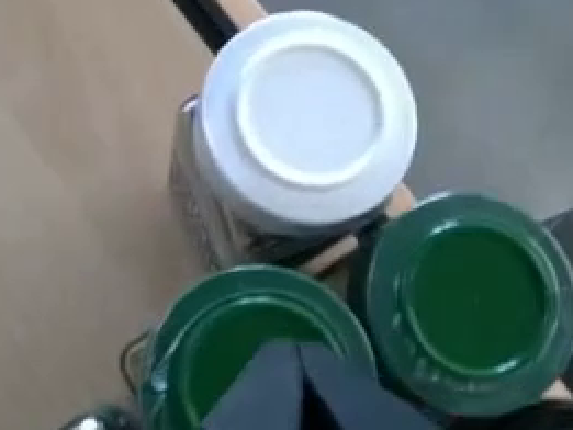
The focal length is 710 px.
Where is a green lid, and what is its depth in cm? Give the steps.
Location: (468, 288)
Endpoints: (429, 201), (513, 406)
Span in the image = √((513 - 429)² + (406 - 201)²) = 222 px
Real span ≈ 4.3 cm
Distance = focal length · real span / span in the image = 710 · 4.3 / 222 = 13.8 cm
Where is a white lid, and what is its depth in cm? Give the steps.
Location: (308, 106)
Endpoints: (203, 93), (414, 146)
Span in the image = √((414 - 203)² + (146 - 93)²) = 218 px
Real span ≈ 4.4 cm
Distance = focal length · real span / span in the image = 710 · 4.4 / 218 = 14.3 cm
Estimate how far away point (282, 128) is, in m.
0.140
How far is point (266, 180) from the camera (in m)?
0.138
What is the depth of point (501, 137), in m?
1.194
